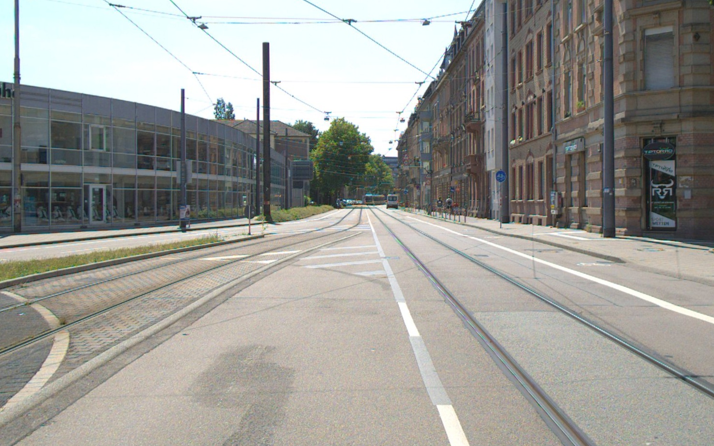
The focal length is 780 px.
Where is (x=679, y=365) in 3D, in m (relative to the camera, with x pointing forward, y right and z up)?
(7.23, 3.01, -1.27)

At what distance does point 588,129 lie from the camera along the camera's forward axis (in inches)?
1235

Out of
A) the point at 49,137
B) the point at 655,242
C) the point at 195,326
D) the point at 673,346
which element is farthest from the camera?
the point at 49,137

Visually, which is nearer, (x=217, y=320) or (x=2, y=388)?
(x=2, y=388)

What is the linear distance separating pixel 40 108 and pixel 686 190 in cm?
3217

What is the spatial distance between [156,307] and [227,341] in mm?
3048

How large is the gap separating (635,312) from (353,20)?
10226 mm

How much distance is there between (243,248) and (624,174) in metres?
13.6

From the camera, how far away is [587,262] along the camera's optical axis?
19403mm

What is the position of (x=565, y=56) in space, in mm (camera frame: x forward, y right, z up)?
(36033, 9744, 7430)

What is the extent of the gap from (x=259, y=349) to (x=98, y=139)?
4322cm

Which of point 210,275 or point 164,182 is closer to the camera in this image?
point 210,275

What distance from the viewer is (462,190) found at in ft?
250

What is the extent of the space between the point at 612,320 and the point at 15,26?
37117 mm

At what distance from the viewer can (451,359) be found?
24.8 ft

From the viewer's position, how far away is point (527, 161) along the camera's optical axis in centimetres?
4449

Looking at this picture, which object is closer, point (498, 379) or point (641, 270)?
point (498, 379)

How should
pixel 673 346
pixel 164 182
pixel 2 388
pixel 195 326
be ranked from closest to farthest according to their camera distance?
pixel 2 388 → pixel 673 346 → pixel 195 326 → pixel 164 182

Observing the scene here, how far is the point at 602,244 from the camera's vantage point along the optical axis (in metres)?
24.4

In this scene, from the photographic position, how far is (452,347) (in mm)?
8306

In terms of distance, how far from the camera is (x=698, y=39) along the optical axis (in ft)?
84.2

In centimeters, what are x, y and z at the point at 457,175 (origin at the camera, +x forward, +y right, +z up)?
(7776, 1005, 450)

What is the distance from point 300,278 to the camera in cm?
1525
